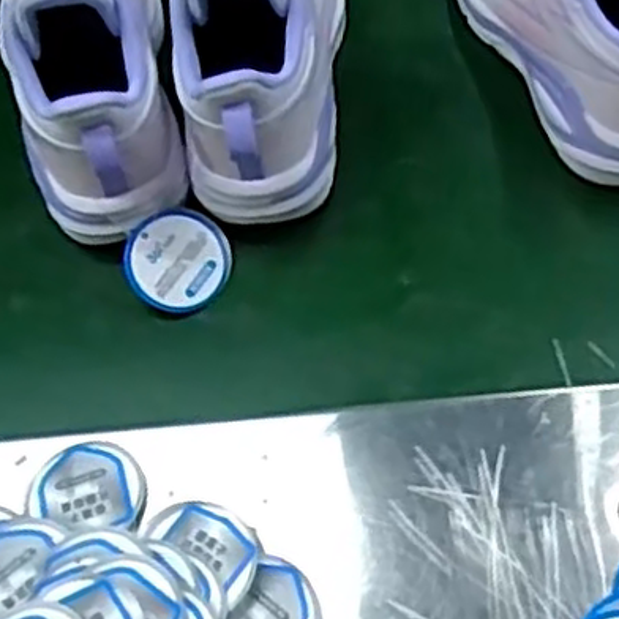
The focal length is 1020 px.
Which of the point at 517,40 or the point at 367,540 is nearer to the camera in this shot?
the point at 367,540

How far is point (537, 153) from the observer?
518mm

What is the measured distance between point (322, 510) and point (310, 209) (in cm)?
16.0

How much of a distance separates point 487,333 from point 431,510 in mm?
99

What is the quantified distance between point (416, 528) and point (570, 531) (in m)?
0.06

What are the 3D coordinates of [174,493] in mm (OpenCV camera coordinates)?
(-56, 76, 425)

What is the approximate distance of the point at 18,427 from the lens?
0.46m

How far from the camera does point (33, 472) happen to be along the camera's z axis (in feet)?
1.43

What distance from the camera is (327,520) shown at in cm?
41.3

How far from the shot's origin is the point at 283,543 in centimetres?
40.8

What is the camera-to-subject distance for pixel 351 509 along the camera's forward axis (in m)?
0.41

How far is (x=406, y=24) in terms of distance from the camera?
0.56m

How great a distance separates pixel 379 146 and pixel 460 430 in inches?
6.85

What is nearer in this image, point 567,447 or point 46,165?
point 567,447

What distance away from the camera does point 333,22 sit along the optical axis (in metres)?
0.54

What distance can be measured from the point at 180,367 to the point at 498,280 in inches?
6.14

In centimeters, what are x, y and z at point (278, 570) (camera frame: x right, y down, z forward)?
(-1.2, 10.2, 40.1)

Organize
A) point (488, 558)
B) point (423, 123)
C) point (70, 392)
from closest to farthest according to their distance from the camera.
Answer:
point (488, 558), point (70, 392), point (423, 123)

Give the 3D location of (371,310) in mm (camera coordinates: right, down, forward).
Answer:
(30, 0, 484)

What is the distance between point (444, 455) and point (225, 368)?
113 millimetres

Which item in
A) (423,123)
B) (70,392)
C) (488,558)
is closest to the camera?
(488,558)

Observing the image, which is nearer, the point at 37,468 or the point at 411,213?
the point at 37,468

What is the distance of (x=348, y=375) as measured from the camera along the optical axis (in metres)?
0.47
